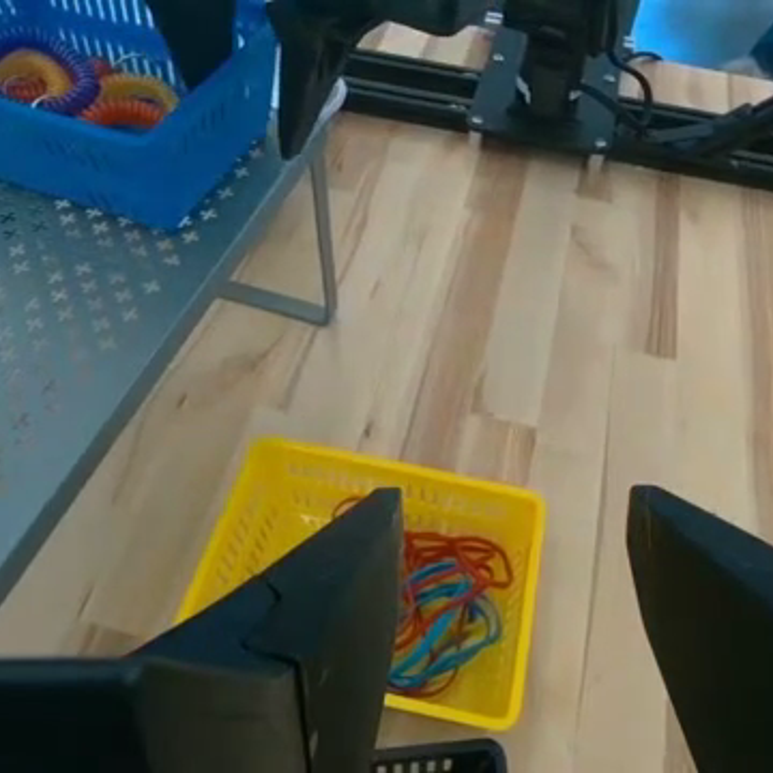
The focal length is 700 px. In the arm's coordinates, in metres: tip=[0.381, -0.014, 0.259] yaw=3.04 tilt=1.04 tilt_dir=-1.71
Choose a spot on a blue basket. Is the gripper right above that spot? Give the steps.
Blue basket: pixel (138, 174)
Going straight down, the gripper lands: below the picture
Error right in the picture ≈ -0.132 m
Error up in the picture ≈ 0.186 m
Picture right, in the arm's axes = (cos(yaw), sin(yaw)) = (cos(3.04), sin(3.04)) = (-0.995, 0.101)
Picture up, in the arm's axes = (-sin(yaw), cos(yaw)) = (-0.101, -0.995)
Move = error right · picture right + error up · picture up = -0.132 · (-0.995, 0.101) + 0.186 · (-0.101, -0.995) = (0.113, -0.198) m
New position = tip + move = (0.381, -0.014) + (0.113, -0.198) = (0.494, -0.212) m
Length of the move = √(0.113² + (-0.198)²) = 0.228 m
Lined up (within 0.02 m)? 0.228 ≥ 0.02, so no
